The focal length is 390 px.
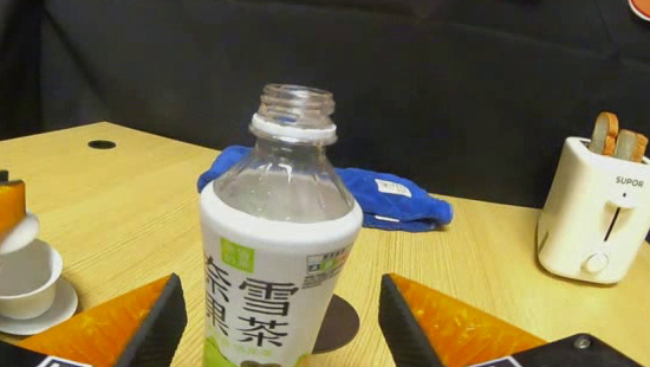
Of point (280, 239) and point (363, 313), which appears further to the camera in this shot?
point (363, 313)

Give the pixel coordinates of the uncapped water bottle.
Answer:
[278,238]

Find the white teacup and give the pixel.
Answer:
(12, 274)

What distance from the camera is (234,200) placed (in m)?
0.11

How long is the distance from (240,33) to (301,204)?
529 millimetres

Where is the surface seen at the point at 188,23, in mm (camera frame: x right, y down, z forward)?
(-235, -311, 570)

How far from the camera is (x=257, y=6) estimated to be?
518 mm

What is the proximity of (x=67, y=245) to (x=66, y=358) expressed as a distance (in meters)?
0.26

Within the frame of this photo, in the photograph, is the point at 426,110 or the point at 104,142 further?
the point at 104,142

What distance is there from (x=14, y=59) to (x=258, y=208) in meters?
1.00

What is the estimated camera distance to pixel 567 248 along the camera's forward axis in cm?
32.1

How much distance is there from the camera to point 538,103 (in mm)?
441

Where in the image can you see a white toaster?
(600, 210)

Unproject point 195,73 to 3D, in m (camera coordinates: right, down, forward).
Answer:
(-0.225, -0.212, 0.605)

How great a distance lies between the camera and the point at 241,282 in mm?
115

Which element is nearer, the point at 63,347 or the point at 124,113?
the point at 63,347

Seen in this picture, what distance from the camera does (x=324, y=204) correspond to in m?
0.12

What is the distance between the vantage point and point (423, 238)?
41.6 cm

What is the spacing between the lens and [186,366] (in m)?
0.19

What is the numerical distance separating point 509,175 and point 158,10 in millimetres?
679
